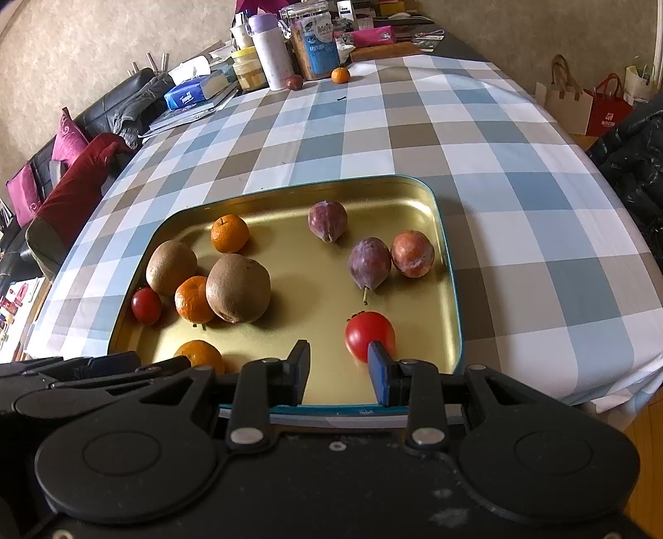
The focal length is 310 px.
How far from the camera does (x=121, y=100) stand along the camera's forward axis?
1.394 metres

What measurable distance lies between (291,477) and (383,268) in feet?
0.642

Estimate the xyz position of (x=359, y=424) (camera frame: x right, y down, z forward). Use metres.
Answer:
(0.013, 0.096, 0.179)

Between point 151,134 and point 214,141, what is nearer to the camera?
point 214,141

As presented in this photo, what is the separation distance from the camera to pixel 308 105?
19.95 inches

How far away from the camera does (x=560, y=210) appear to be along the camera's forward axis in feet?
0.839

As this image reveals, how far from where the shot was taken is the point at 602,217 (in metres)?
0.238

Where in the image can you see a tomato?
(369, 334)

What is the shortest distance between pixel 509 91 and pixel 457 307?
476 millimetres

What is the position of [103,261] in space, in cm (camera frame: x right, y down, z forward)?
(-36.5, -1.7, 37.7)

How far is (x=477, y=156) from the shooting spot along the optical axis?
327 millimetres

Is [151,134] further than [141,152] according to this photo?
Yes

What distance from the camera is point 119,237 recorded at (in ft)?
1.317

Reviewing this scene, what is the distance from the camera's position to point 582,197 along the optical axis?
0.258 meters

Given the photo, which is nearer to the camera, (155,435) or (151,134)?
(155,435)

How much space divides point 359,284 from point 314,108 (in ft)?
1.300

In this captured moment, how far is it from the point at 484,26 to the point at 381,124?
1574mm

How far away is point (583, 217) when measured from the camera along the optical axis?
24.4 cm
